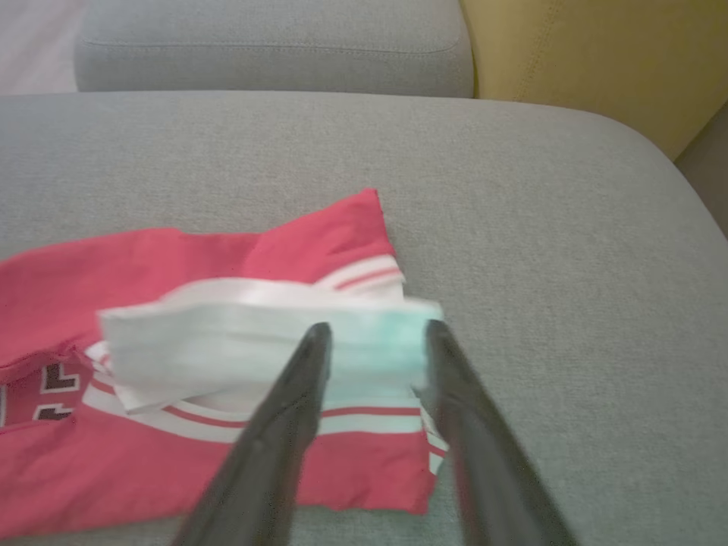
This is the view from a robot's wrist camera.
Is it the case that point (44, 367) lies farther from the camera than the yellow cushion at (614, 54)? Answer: No.
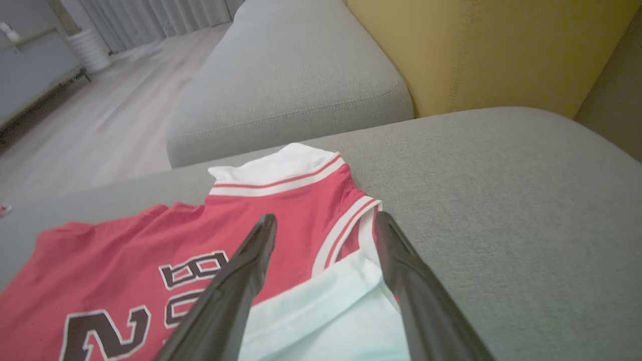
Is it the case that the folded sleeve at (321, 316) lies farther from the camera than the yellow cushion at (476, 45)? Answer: No.
